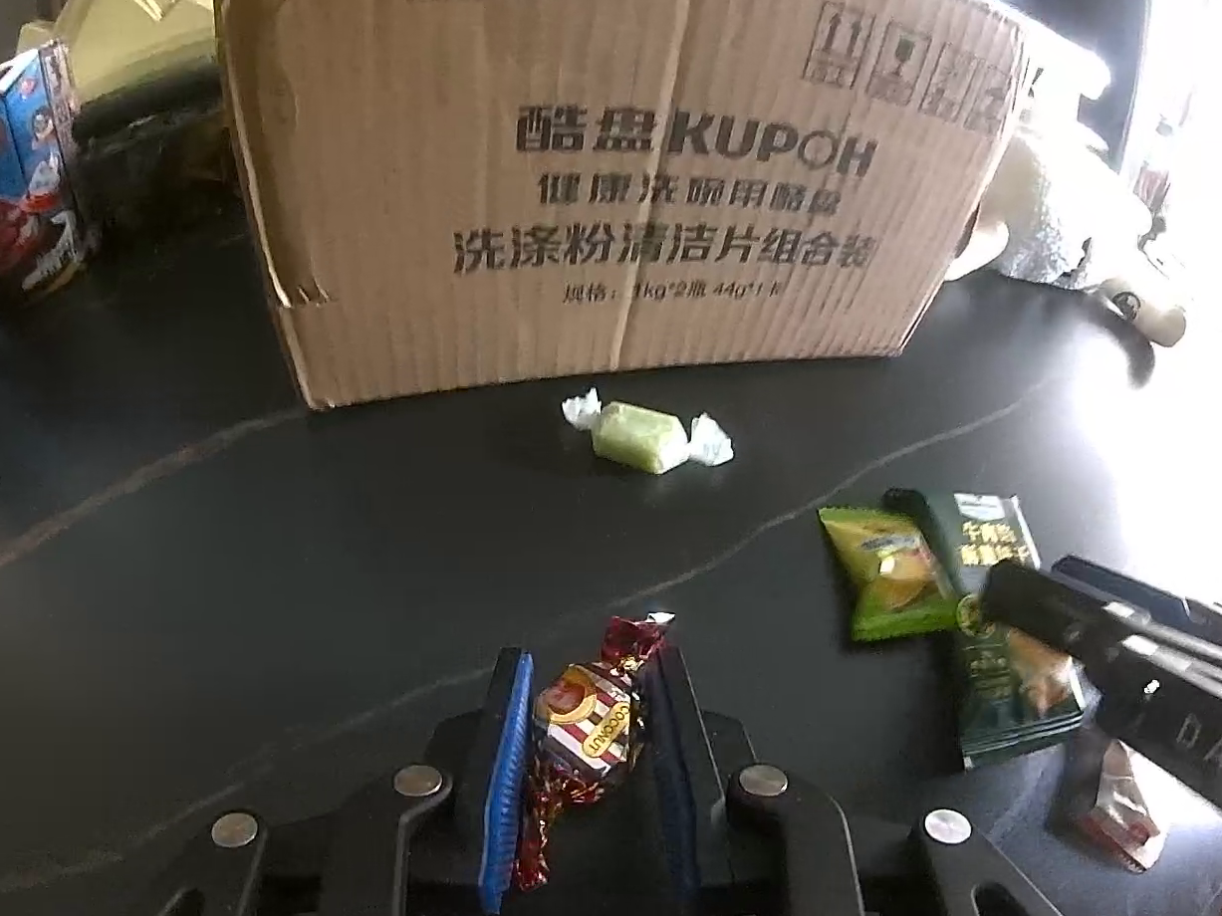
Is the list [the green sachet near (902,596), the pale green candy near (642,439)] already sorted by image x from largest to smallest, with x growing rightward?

Yes.

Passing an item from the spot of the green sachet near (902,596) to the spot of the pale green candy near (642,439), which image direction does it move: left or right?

Left.

